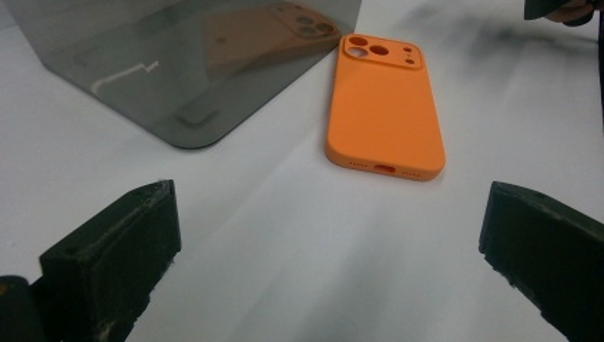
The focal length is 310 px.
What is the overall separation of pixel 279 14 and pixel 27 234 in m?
0.18

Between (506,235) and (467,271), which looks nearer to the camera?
(506,235)

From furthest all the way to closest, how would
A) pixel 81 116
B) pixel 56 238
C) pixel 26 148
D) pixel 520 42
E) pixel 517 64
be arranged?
pixel 520 42 > pixel 517 64 > pixel 81 116 > pixel 26 148 > pixel 56 238

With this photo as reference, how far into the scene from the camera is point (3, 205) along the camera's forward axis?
15.5 cm

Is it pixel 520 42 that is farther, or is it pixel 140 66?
pixel 520 42

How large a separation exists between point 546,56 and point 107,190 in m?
0.41

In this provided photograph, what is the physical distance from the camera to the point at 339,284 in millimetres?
147

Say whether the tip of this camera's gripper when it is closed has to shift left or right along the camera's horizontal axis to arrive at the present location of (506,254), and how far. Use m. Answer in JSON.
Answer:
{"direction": "right", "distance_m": 0.041}

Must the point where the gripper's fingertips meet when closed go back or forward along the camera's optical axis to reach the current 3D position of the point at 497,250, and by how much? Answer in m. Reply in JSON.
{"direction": "back", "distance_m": 0.035}

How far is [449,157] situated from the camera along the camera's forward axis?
0.683 feet

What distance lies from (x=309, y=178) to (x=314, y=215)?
0.03 meters

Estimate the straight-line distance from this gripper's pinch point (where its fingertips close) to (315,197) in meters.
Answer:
0.06

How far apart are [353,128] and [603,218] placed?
0.528ft

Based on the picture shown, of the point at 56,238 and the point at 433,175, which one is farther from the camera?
the point at 433,175

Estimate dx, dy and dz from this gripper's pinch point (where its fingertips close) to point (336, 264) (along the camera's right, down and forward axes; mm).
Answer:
(8, 39, 40)

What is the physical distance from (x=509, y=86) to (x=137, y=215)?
12.36 inches

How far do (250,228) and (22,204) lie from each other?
0.12 metres

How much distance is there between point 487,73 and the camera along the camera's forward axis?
0.28 m

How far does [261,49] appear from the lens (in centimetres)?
18.8

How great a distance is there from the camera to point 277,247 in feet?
0.51

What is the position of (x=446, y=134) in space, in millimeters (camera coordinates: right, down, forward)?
(104, -26, 223)

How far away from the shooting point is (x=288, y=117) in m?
0.22

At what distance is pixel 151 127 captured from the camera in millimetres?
189

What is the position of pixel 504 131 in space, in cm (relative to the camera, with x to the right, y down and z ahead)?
(15.3, -3.0, 23.2)

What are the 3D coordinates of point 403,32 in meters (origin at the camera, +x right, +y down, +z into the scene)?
(0.106, -0.146, 0.322)

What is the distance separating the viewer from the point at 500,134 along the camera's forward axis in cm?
23.0

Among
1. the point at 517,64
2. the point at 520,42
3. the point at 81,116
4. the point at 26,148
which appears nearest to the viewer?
the point at 26,148
